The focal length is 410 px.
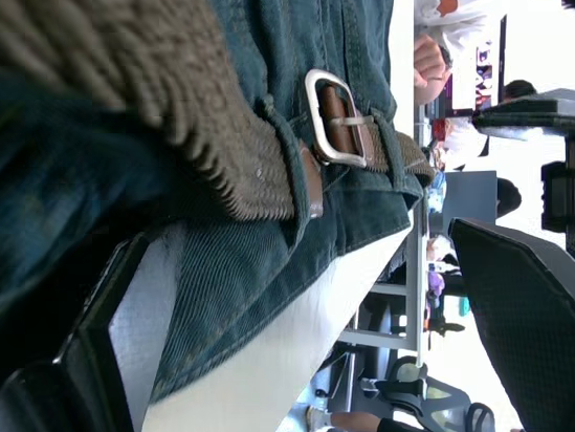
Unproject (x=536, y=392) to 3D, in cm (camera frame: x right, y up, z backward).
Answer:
(4.3, -3.1, -6.9)

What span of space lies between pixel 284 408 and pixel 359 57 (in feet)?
0.649

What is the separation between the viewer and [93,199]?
0.066 m

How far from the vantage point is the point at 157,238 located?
0.237ft

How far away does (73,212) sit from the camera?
0.208ft

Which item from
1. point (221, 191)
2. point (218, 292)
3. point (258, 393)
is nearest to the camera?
point (221, 191)

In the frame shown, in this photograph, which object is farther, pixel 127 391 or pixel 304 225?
pixel 304 225

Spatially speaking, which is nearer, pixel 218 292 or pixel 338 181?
pixel 218 292

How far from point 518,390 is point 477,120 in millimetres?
154

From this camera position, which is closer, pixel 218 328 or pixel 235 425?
pixel 218 328

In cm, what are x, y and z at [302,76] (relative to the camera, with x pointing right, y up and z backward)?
(0.5, 5.5, -15.9)

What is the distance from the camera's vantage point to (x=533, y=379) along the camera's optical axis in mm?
69

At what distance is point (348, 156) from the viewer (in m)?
0.165

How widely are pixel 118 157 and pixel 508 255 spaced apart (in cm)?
7.2

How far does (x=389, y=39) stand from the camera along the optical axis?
36.5 centimetres

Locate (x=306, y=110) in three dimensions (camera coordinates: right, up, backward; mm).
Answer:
(7, 40, -153)

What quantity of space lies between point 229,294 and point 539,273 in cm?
7.3

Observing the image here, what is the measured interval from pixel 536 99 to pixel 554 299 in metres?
0.149

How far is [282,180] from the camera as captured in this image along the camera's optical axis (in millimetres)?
115

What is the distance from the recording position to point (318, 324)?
228 mm

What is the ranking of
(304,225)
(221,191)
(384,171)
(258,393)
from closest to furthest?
(221,191) < (304,225) < (258,393) < (384,171)

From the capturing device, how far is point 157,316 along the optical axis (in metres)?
0.075

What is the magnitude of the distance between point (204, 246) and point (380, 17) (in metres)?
0.273
